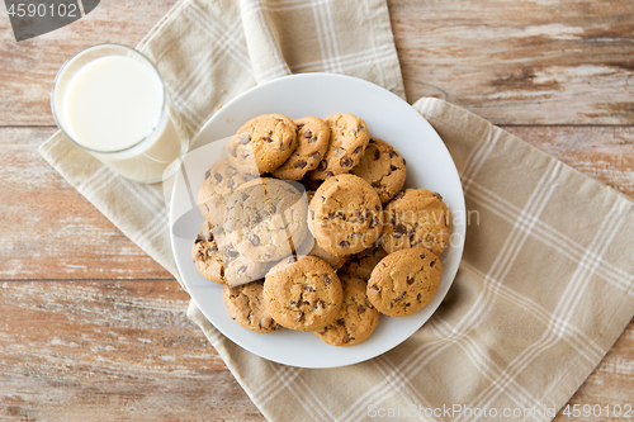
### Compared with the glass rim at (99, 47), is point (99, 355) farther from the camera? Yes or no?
yes

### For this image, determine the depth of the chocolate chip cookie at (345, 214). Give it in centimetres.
I'd estimate 42.3 centimetres.

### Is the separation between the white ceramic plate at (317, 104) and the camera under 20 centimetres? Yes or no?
no

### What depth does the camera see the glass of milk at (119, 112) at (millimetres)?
416 millimetres, roughly.

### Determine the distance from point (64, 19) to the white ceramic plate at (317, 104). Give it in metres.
I'd say 0.242 metres.

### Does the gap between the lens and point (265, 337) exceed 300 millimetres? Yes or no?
yes

